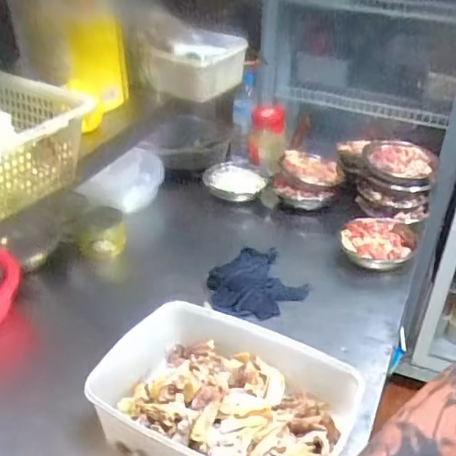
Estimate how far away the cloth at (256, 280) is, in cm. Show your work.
Endpoints: (206, 287), (310, 287)
True size ≈ 19.2 cm
Size in pixels = 310 − 206 = 104 px
Focal length ≈ 540 px
Distance from the camera = focal length × true size ÷ size in pixels = 540 × 19.2 ÷ 104 = 99.7 cm
